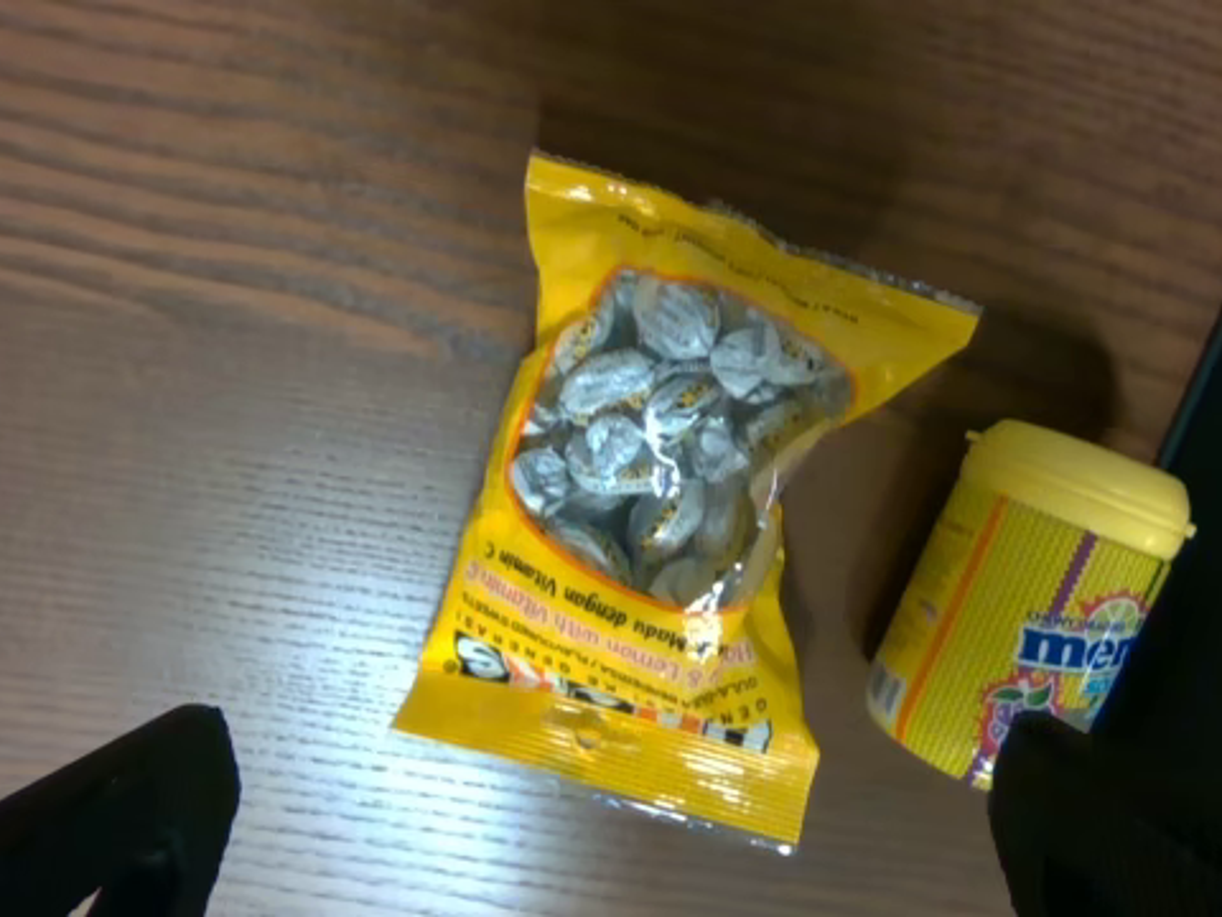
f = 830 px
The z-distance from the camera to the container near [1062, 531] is 20.3cm.
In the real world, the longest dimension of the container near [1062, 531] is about 9.2cm.
